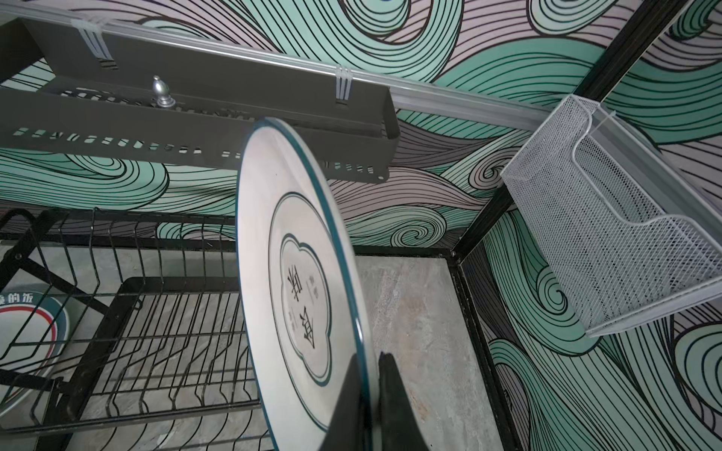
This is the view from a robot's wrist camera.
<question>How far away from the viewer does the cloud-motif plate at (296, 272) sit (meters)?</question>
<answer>0.162</answer>
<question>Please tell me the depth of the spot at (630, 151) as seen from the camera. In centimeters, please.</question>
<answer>31.6</answer>
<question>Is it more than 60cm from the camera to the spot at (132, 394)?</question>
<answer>no</answer>
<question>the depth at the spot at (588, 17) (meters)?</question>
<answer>0.341</answer>
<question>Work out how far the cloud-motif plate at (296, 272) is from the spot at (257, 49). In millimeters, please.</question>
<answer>301</answer>
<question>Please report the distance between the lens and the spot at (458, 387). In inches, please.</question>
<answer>20.7</answer>
